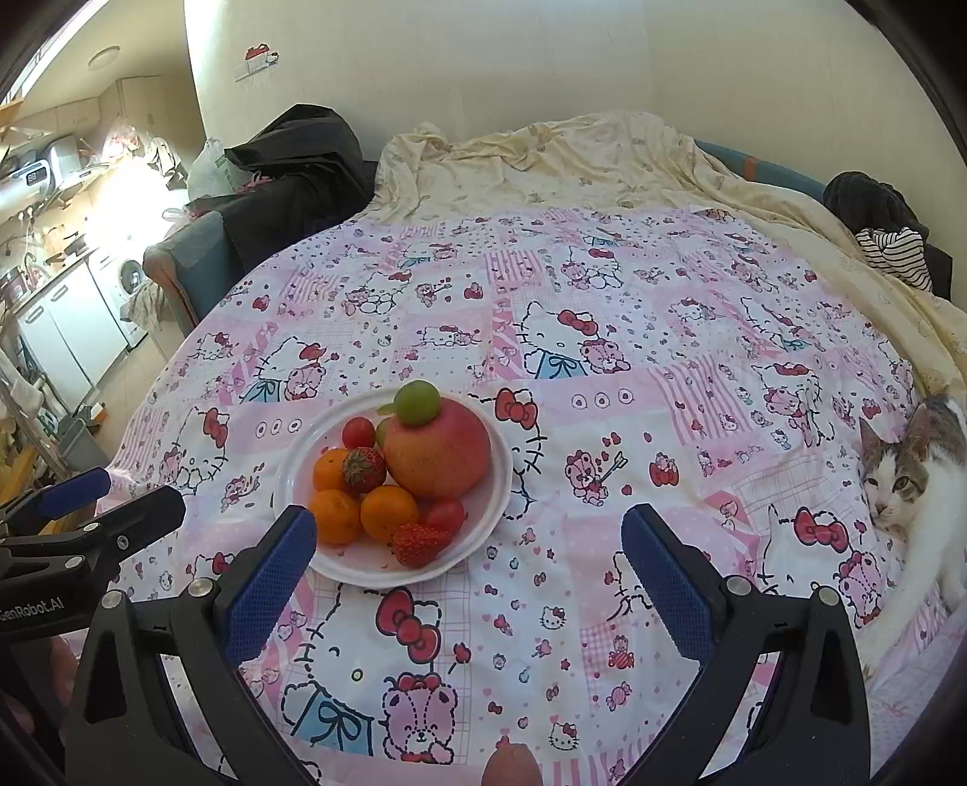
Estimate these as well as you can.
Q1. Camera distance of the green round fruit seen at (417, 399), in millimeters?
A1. 253 millimeters from the camera.

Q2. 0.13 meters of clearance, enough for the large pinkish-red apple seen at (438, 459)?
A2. Yes.

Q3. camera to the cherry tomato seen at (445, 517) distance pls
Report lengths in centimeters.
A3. Approximately 25.8 centimeters.

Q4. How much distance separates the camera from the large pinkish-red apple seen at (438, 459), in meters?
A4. I'd estimate 0.254 meters.

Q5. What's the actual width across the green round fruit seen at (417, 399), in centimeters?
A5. 3.3 centimeters or so.

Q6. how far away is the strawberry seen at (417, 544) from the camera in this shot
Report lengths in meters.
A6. 0.227 meters or so.

